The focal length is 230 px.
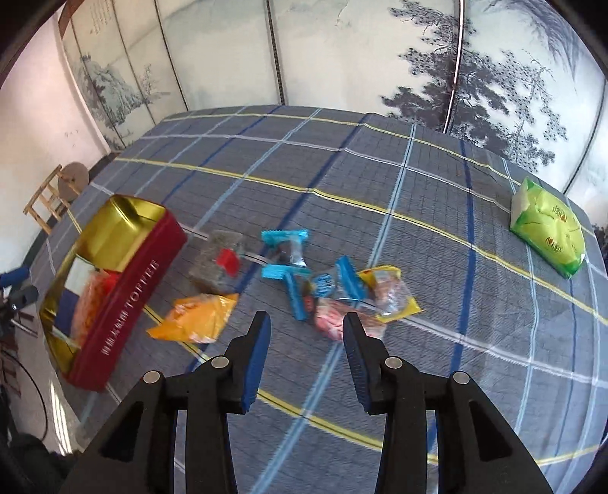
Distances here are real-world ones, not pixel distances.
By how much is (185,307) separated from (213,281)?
0.035 metres

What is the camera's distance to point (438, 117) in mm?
440

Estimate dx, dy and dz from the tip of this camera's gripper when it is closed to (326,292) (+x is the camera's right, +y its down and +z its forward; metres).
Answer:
(0.017, -0.009, 0.057)

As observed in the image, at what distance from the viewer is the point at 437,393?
0.197ft

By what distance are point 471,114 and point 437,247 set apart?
1.533 ft

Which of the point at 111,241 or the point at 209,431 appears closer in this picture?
the point at 209,431

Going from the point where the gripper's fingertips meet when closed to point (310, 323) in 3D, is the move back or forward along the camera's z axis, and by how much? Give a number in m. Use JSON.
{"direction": "forward", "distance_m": 0.063}

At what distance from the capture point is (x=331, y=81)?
51.1 centimetres

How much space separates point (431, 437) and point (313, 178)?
0.316 m

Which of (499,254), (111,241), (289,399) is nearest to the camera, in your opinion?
(289,399)

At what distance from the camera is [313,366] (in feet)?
0.563

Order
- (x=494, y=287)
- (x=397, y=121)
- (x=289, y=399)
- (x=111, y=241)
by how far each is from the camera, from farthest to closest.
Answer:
(x=397, y=121) > (x=111, y=241) > (x=494, y=287) > (x=289, y=399)

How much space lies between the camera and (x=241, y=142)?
382mm

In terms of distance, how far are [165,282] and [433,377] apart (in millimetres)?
260

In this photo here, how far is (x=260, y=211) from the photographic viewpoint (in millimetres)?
272

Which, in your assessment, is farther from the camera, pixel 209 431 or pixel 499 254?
pixel 499 254

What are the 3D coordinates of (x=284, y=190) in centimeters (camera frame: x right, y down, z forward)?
(-2.6, -8.5, 28.8)

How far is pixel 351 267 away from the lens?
7.95 inches

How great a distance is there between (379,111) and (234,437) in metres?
0.708

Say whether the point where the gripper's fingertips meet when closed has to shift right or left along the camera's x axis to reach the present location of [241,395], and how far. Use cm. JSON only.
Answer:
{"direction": "left", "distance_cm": 2.1}

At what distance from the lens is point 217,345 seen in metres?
0.186

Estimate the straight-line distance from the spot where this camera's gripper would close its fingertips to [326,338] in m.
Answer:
0.064

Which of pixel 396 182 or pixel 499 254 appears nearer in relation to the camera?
pixel 499 254

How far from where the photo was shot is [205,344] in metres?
0.187

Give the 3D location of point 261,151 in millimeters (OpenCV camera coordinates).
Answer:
(-72, -176, 354)

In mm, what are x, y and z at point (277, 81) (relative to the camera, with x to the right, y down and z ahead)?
(-84, -545, 570)

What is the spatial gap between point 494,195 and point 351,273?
27.7 centimetres
